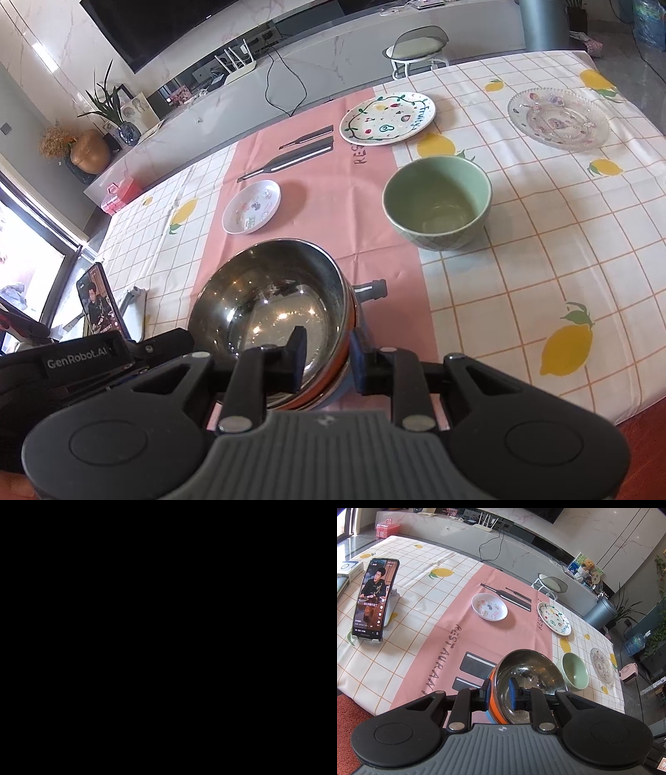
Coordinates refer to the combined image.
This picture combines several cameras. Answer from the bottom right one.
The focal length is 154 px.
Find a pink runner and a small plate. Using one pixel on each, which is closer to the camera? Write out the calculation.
Pink runner: at (452, 622), depth ~ 30.9 cm
Small plate: at (489, 606), depth ~ 38.3 cm
Depths: 30.9 < 38.3
Closer to the camera: pink runner
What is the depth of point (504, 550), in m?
1.28
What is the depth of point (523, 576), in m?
1.44
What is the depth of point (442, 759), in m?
0.04
